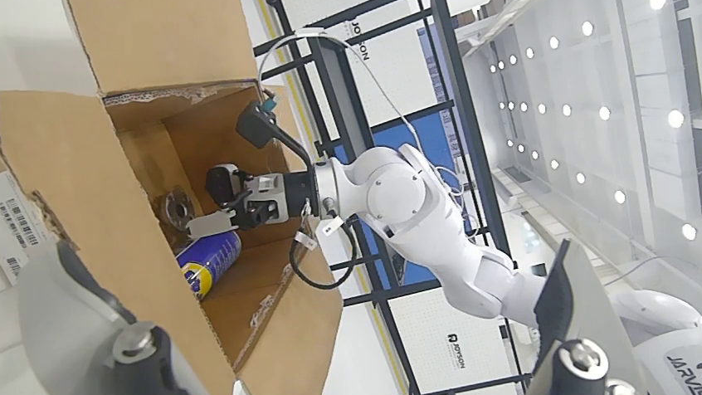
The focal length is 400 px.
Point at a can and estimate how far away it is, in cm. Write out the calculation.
Pixel: (205, 261)
Edges: (196, 240), (223, 273)
Apparent size = √((223 − 196)² + (273 − 240)²) = 43 px
True size ≈ 5.3 cm
Depth = focal length × true size / apparent size = 400 × 5.3 / 43 = 49.3 cm
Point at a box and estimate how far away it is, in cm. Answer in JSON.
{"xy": [157, 21], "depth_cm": 32.0}
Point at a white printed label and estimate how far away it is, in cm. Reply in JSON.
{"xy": [6, 219], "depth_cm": 29.1}
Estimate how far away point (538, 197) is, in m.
6.226
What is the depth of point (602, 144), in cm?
538.2
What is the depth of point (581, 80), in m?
5.333
